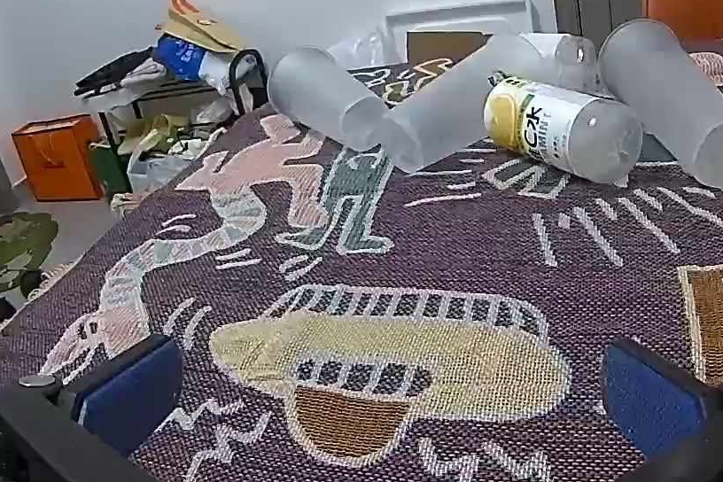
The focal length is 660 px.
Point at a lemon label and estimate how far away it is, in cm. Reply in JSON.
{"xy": [526, 115], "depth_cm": 50.8}
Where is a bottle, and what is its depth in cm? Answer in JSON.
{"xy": [586, 136], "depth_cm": 46.4}
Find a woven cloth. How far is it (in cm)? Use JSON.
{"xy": [393, 343], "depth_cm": 37.7}
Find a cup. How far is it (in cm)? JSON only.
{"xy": [644, 67], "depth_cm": 52.2}
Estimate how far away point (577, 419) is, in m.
0.30
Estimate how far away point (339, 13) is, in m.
2.12
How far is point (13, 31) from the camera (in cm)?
249.3
